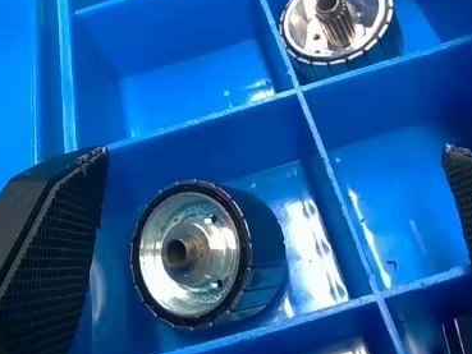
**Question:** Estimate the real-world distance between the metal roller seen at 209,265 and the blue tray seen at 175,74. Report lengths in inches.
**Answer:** Best guess: 3 in.

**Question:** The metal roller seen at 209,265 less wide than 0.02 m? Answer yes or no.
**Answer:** No

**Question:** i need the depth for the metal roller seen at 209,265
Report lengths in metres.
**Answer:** 0.12 m or so.

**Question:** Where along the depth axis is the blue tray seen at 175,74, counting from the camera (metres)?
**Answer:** The depth is 0.18 m.

